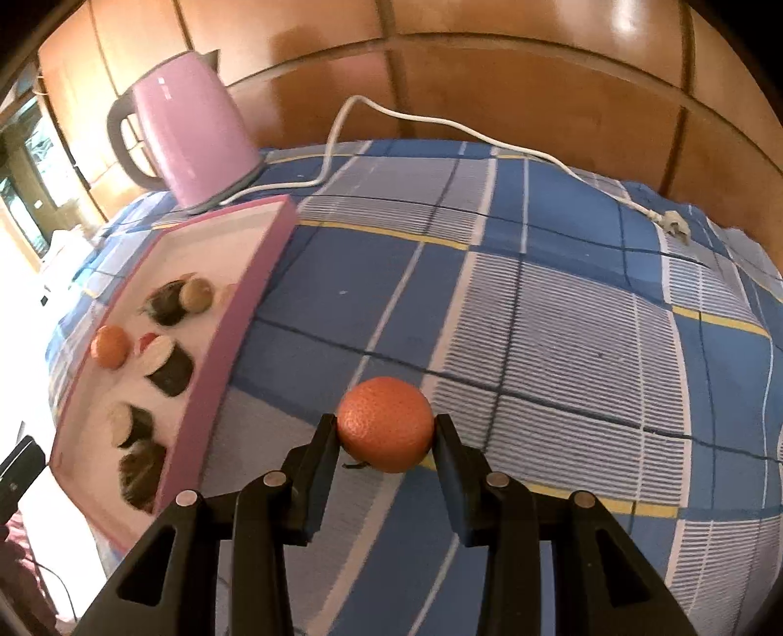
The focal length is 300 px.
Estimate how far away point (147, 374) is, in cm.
14.3
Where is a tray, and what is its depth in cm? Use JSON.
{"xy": [235, 243], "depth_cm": 24.8}
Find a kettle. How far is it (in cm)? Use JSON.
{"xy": [205, 155], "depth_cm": 27.5}
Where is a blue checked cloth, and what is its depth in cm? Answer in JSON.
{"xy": [605, 356], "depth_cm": 14.4}
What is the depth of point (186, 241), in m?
0.272
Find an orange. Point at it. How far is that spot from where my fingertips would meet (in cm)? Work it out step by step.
Where the fingertips would meet: pixel (387, 423), depth ~ 12.9 cm
Orange: pixel (384, 416), depth ~ 9.7 cm
Ahead = object depth - fingertip depth = 9.7 - 12.9 = -3.2 cm
Right of the fingertips ~ -0.1 cm
Down from the fingertips ~ -1.2 cm
Distance = sqrt(ahead**2 + right**2 + down**2) = sqrt((-3.2)**2 + (-0.1)**2 + (-1.2)**2) = 3.4 cm
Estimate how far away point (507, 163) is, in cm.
25.1
